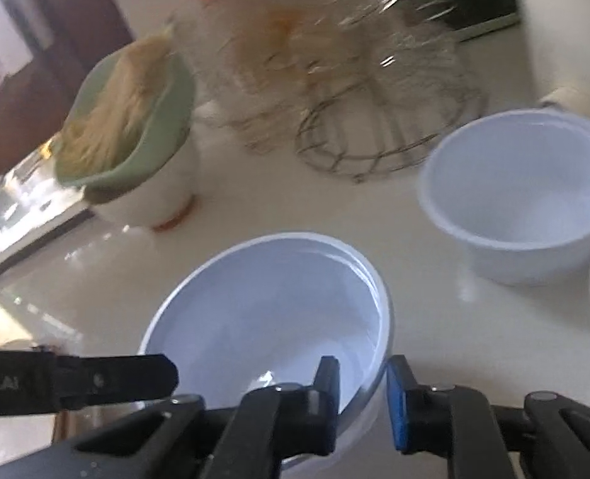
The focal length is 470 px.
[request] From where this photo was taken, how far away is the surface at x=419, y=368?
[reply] 22.5 cm.
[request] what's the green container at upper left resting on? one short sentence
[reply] The green container is resting on a white container.
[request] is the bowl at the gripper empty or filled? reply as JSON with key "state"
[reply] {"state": "empty"}
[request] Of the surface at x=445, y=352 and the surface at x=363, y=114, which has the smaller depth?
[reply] The surface at x=445, y=352.
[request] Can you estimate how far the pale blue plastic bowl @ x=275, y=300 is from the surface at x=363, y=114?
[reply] 25.8 cm.
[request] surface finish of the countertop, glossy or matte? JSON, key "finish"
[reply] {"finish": "glossy"}
